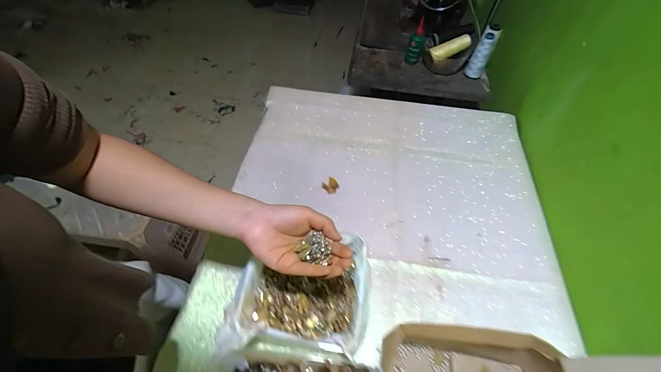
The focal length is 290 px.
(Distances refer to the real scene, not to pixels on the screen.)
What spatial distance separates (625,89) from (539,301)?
0.355 metres

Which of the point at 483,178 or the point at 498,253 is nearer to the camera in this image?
the point at 498,253

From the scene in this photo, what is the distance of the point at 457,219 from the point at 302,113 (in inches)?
16.43

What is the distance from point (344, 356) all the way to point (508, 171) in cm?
49.9

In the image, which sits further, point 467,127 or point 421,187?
point 467,127

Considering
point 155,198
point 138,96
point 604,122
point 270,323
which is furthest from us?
point 138,96

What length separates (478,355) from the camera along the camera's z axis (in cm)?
40.6

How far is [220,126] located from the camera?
1.657m

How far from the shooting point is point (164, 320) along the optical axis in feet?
1.516

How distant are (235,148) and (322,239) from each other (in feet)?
4.533

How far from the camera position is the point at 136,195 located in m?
0.318

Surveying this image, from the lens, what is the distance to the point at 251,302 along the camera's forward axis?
0.410 metres

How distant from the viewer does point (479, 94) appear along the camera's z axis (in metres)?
0.770

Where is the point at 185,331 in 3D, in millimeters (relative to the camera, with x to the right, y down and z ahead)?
(-218, 218, 436)

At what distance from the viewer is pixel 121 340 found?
0.852 ft

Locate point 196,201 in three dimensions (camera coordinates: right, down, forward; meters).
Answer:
(-0.153, 0.017, 0.330)

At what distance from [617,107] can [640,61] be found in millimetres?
67

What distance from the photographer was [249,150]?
637 mm

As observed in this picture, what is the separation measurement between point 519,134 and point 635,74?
227 mm

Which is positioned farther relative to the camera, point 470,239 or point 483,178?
point 483,178

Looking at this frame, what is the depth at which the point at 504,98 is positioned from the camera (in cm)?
73.0

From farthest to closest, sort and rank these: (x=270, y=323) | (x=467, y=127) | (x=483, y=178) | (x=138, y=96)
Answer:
(x=138, y=96) → (x=467, y=127) → (x=483, y=178) → (x=270, y=323)

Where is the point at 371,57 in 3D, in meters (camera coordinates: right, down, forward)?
(0.118, -0.370, 0.834)
